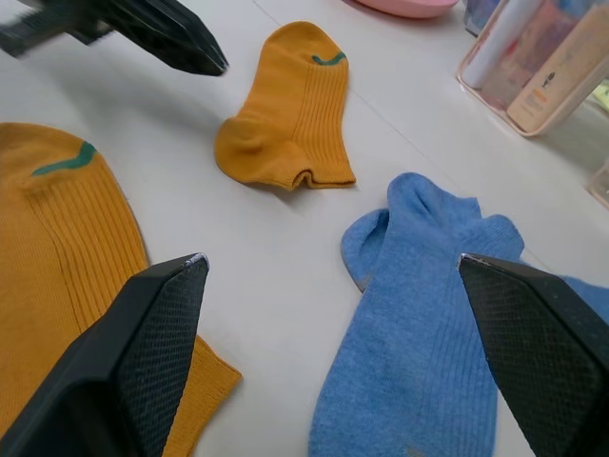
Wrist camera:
is point (276, 204) closer than 43 cm to the camera
[a] No
[b] Yes
-> [b] Yes
point (104, 216) further than 7.8 cm from cam
[a] Yes
[b] No
-> [a] Yes
What's the range from the camera to point (269, 224)?
[a] 22.6 cm
[b] 14.3 cm
[c] 9.0 cm
-> [a] 22.6 cm
need distance point (462, 199) to point (296, 372)
[a] 36.5 cm
[b] 17.6 cm
[c] 4.1 cm
[d] 8.4 cm
-> [b] 17.6 cm
Estimate, in the real 3D scene, the distance from point (104, 216) to point (269, 224).
[a] 6.1 cm
[b] 9.0 cm
-> [b] 9.0 cm
How much further from the lens than point (361, 305) is point (310, 194)?
[a] 8.3 cm
[b] 4.4 cm
[c] 1.3 cm
[d] 2.4 cm
-> [b] 4.4 cm
